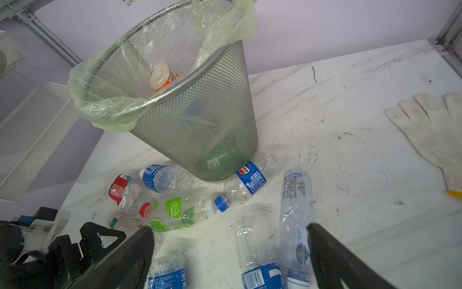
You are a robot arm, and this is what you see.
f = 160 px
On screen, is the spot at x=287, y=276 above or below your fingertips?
In the shot, the spot at x=287, y=276 is below the fingertips.
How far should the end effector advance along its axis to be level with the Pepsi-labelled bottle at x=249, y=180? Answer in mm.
Only counting the approach direction, the Pepsi-labelled bottle at x=249, y=180 is forward of the fingertip plane by 196 millimetres.
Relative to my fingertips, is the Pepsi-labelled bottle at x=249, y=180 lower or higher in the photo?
In the photo, the Pepsi-labelled bottle at x=249, y=180 appears higher than the fingertips.
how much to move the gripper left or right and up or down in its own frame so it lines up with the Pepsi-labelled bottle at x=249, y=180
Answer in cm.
To line the gripper up with the Pepsi-labelled bottle at x=249, y=180 in its own frame, it should move 4.6 centimetres to the right and 12.8 centimetres down.
